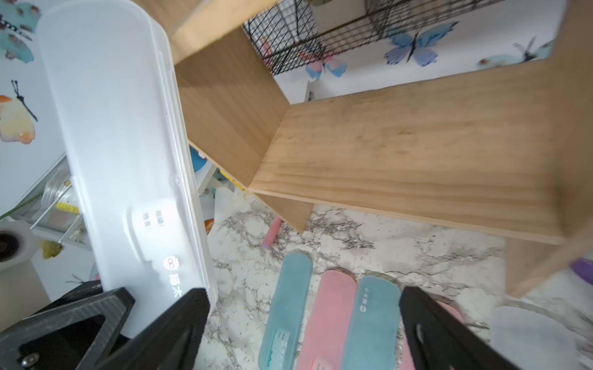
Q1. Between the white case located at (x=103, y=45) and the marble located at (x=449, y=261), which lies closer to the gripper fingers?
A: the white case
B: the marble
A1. A: the white case

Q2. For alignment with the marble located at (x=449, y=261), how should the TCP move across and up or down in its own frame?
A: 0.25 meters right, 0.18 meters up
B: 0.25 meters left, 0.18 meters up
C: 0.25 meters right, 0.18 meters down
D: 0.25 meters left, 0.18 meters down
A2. C: 0.25 meters right, 0.18 meters down

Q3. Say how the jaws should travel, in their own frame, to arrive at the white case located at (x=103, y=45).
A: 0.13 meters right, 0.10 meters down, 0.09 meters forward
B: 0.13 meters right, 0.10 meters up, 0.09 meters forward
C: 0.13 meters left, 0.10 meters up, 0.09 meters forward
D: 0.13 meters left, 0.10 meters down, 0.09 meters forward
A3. C: 0.13 meters left, 0.10 meters up, 0.09 meters forward

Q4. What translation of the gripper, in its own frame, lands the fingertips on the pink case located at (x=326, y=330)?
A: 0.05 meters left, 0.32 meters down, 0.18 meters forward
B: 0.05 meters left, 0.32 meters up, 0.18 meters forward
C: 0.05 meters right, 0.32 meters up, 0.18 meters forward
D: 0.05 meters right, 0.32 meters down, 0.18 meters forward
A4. D: 0.05 meters right, 0.32 meters down, 0.18 meters forward

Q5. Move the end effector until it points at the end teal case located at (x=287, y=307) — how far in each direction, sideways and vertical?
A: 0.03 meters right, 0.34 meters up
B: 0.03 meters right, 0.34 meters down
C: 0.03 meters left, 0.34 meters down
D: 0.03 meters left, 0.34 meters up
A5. C: 0.03 meters left, 0.34 meters down

